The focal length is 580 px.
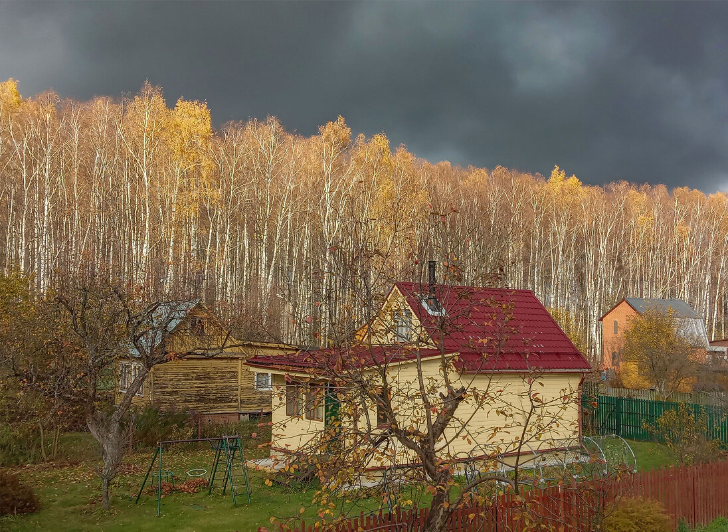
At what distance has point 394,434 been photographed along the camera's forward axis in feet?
19.0

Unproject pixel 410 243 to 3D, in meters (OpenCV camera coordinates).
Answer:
(0.47, -0.23, 5.96)

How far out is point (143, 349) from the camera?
1462cm

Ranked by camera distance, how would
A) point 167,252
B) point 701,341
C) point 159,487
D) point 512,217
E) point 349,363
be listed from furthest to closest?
1. point 512,217
2. point 701,341
3. point 167,252
4. point 159,487
5. point 349,363

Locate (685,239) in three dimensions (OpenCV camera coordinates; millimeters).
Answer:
(35506, -2937, 64188)

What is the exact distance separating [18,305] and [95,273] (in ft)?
8.93

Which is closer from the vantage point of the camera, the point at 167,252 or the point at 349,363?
the point at 349,363

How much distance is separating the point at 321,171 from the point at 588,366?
31162 millimetres

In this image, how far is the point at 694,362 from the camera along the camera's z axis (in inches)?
1323

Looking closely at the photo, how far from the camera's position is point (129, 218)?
38125mm

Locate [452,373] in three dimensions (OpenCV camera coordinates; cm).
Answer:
(251, 307, 1655)

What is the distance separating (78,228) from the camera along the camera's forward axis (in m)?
38.1

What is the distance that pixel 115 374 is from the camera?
63.9 feet

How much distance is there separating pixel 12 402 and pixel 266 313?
16184 mm

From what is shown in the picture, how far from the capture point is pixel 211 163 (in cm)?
3969

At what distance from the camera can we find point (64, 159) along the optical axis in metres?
40.5

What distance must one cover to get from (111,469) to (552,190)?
5393 centimetres

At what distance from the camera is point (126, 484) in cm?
1569

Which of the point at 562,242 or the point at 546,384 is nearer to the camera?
the point at 546,384

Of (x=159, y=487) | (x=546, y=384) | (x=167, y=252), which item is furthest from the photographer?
(x=167, y=252)

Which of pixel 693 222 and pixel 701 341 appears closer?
pixel 701 341

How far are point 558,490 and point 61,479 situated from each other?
561 inches

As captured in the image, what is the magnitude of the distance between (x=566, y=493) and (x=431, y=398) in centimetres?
278
